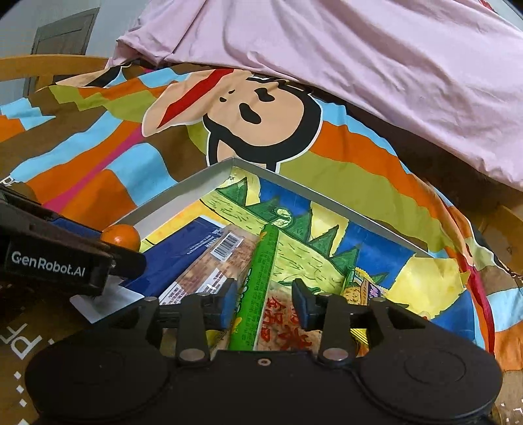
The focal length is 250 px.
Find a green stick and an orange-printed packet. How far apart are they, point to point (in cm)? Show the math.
Green stick: pixel (258, 288), depth ≈ 16.4 cm
Orange-printed packet: pixel (287, 323), depth ≈ 16.4 cm
Gap across the image ≈ 3.4 cm
Depth gap = 16.4 − 16.4 = 0.0 cm
Total distance = √(gap across the image² + depth gap²) = √(3.4² + 0.0²) = 3.4 cm
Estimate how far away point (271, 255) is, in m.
0.19
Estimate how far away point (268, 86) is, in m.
0.42
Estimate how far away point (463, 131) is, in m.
0.35
